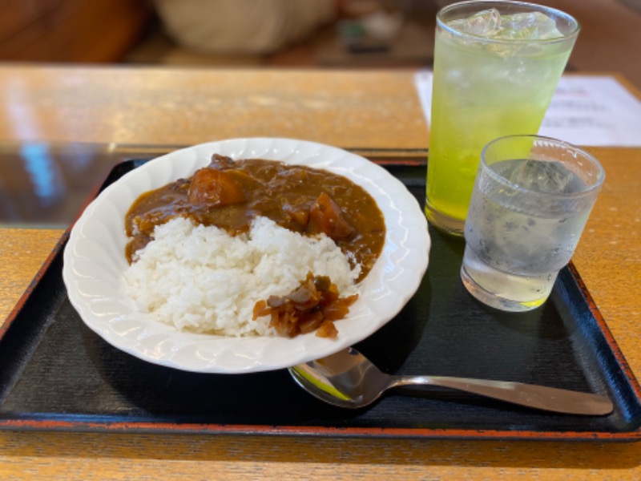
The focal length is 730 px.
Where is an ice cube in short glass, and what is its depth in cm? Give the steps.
Position in the image: (545, 177)
Edges: (512, 172), (579, 183)
Span in the image = √((579 − 512)² + (183 − 172)²) = 68 px
True span ≈ 4.2 cm
Depth = focal length × true span / span in the image = 730 × 4.2 / 68 = 45.1 cm
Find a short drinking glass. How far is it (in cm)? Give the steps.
Position in the image: (526, 217)
Edges: (493, 305), (555, 140)
Span in the image = √((555 − 493)² + (305 − 140)²) = 176 px
True span ≈ 10.6 cm
Depth = focal length × true span / span in the image = 730 × 10.6 / 176 = 44.0 cm
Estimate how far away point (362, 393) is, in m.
0.392
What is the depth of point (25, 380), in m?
0.401
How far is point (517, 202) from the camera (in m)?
0.415
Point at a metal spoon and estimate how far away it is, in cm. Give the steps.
Position in the image: (371, 383)
Edges: (289, 371), (611, 402)
Span in the image = √((611 − 289)² + (402 − 371)²) = 323 px
True span ≈ 17.5 cm
Depth = focal length × true span / span in the image = 730 × 17.5 / 323 = 39.6 cm
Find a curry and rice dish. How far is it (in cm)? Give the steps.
Position in the image: (252, 248)
Edges: (127, 256), (382, 239)
Span in the image = √((382 − 127)² + (256 − 239)²) = 256 px
True span ≈ 15.9 cm
Depth = focal length × true span / span in the image = 730 × 15.9 / 256 = 45.3 cm
